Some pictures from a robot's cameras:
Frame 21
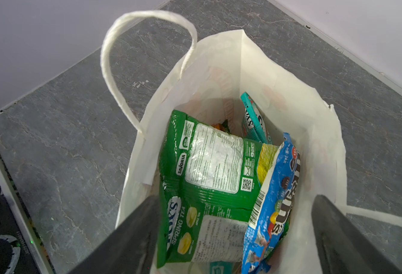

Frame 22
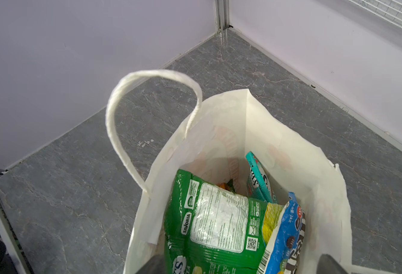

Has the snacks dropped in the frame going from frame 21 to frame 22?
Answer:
yes
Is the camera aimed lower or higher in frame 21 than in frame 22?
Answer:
lower
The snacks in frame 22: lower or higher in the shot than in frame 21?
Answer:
lower
